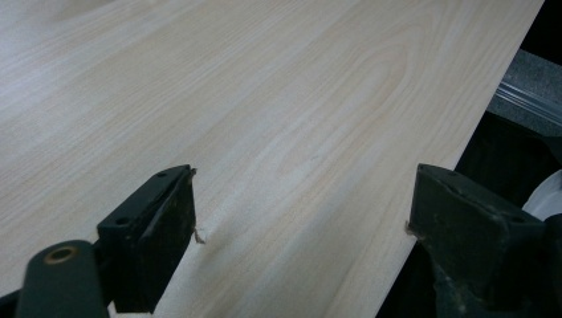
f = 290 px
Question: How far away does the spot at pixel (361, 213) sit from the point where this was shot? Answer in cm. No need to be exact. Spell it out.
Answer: thirteen centimetres

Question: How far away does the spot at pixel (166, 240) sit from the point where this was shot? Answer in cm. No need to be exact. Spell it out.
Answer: seven centimetres

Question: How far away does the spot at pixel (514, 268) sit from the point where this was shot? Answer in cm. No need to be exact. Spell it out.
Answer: six centimetres

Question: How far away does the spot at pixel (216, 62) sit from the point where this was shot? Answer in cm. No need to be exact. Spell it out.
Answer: seventeen centimetres

